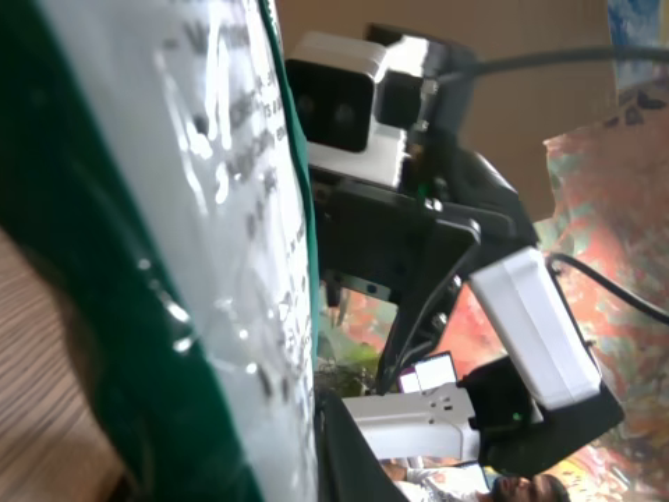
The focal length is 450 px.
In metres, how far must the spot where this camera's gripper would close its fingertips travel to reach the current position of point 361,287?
0.144

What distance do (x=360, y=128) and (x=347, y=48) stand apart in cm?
3.3

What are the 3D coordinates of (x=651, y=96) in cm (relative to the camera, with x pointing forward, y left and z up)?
(342.8, -226.8, 110.6)

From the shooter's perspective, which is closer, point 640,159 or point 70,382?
point 70,382

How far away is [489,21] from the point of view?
2.863 ft

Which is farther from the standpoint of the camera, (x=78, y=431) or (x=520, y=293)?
(x=78, y=431)

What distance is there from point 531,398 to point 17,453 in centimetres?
44.6

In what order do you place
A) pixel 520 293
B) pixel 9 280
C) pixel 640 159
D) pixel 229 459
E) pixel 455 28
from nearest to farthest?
pixel 229 459
pixel 520 293
pixel 9 280
pixel 455 28
pixel 640 159

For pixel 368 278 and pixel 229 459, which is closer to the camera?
pixel 229 459

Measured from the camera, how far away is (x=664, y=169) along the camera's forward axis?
3.460 m

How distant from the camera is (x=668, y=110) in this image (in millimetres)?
3418

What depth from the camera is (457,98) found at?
0.891ft

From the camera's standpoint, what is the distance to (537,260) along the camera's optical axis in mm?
320

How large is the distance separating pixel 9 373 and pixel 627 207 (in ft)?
13.204

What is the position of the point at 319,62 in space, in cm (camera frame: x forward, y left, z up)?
(18.1, 0.6, 7.5)

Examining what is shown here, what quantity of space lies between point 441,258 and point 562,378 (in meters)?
0.246

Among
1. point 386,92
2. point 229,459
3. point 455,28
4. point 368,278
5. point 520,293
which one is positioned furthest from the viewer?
point 455,28

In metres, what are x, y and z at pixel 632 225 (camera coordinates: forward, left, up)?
(3.530, -2.199, 0.190)

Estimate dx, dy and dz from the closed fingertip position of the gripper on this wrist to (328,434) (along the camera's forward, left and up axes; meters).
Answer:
(-0.022, -0.008, 0.005)

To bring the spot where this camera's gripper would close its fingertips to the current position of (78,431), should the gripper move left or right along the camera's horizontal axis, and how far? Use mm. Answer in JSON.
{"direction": "left", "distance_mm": 231}

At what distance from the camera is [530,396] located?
43.9cm

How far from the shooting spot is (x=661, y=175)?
3.468 meters

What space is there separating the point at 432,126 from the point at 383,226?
93mm

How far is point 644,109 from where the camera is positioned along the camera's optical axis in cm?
344.2

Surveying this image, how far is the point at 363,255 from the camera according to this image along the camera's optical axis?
22.6cm

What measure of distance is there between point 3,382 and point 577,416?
0.475 meters

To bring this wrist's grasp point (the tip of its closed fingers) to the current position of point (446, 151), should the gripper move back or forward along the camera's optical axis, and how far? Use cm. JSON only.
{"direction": "forward", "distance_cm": 19.1}
